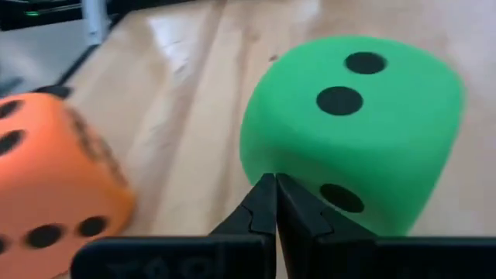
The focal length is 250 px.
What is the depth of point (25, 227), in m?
0.120
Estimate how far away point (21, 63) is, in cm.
36.5
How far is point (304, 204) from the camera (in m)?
0.073
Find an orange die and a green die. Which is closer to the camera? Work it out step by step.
Orange die: at (67, 198), depth ≈ 12.6 cm
Green die: at (350, 125), depth ≈ 8.8 cm
Comparison: 8.8 < 12.6
Closer: green die
